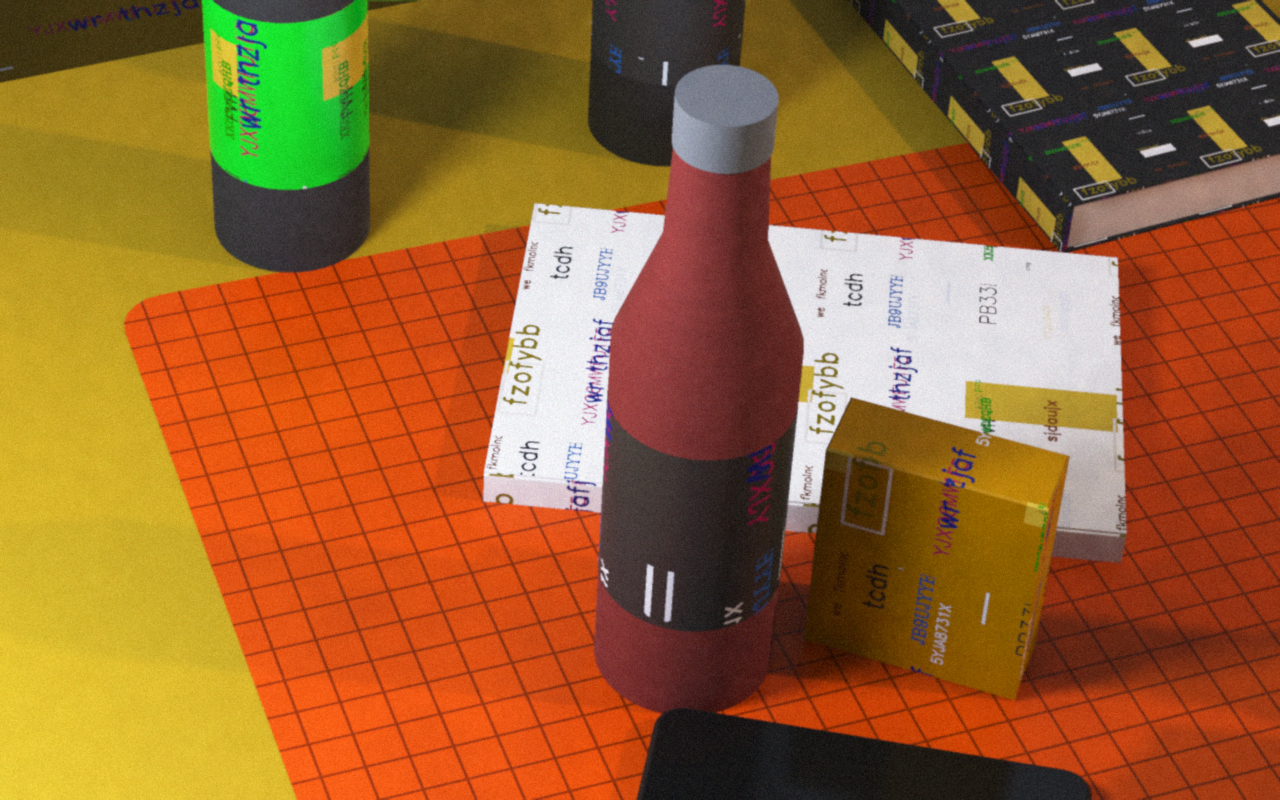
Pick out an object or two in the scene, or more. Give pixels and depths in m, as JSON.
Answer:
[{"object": "bottle", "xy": [701, 419], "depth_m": 0.969}]

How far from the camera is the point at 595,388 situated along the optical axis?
1156 millimetres

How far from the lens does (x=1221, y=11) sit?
133.5 cm

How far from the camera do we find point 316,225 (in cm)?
120.6

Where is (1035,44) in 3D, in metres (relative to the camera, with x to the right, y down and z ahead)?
(0.162, -0.145, 1.311)

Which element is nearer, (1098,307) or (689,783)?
(689,783)

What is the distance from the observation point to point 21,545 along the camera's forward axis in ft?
3.616

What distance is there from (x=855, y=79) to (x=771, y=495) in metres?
0.366

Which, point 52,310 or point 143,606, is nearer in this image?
point 143,606

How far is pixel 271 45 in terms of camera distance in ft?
3.765

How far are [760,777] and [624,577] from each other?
7.8cm

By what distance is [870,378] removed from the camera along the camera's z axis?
1167mm

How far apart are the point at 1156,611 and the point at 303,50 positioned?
36.2 cm

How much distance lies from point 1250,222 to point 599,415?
29.4 centimetres

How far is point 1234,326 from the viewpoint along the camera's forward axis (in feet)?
4.002

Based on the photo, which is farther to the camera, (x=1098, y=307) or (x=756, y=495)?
(x=1098, y=307)

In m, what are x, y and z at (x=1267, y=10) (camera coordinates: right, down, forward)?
(0.262, -0.163, 1.337)

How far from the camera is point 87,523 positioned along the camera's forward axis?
1112 millimetres
